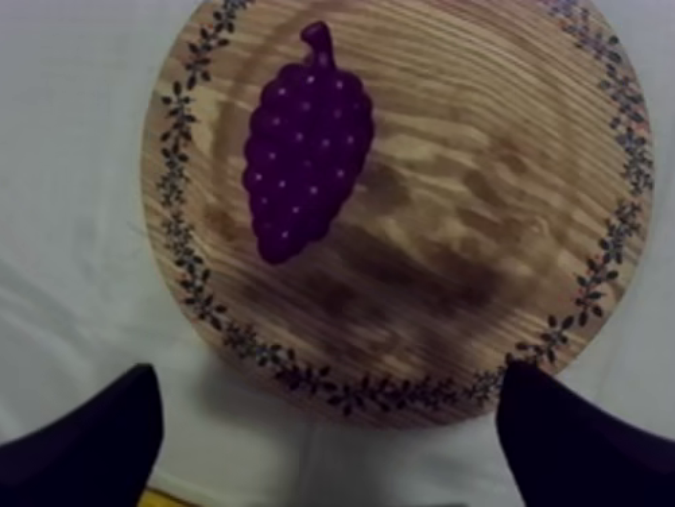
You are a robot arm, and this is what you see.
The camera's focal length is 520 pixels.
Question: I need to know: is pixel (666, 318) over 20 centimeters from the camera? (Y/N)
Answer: Y

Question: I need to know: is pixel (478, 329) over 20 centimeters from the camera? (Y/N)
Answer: Y

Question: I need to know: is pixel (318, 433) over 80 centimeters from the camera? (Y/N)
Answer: N

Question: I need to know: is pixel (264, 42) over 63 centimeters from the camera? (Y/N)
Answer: N

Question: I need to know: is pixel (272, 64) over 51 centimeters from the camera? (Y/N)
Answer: N

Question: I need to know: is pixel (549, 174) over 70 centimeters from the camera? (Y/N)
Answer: N

